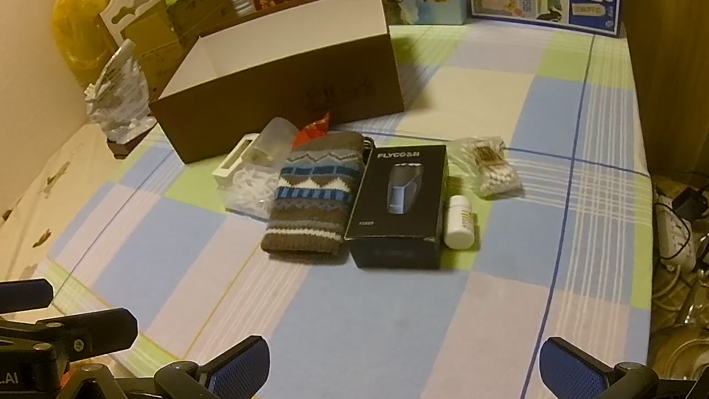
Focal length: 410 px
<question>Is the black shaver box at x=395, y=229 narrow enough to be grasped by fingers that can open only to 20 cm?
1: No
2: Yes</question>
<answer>2</answer>
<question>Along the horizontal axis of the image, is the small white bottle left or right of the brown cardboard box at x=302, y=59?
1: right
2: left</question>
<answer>1</answer>
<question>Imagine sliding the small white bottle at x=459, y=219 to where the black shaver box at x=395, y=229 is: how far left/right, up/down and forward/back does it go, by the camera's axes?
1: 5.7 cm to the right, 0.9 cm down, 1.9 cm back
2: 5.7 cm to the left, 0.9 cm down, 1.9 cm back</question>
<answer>2</answer>
